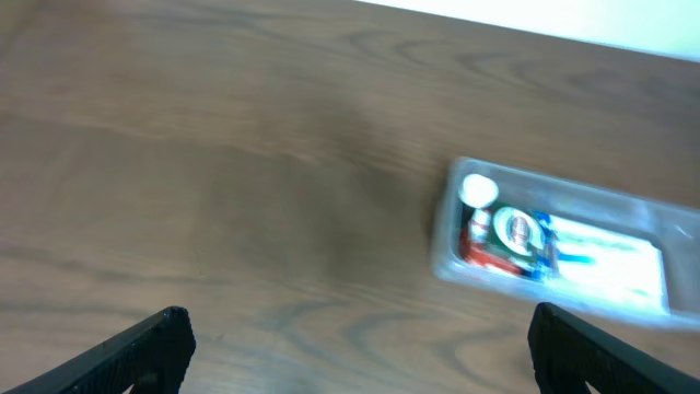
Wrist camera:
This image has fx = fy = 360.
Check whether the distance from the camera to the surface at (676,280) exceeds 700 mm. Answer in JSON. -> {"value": false}
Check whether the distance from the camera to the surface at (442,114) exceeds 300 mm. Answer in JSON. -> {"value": true}
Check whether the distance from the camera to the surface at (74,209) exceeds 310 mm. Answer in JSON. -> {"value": true}
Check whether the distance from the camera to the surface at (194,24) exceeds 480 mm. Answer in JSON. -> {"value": true}
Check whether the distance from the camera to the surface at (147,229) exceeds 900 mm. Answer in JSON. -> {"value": false}
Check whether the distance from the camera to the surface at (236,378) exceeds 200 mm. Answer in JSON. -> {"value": true}
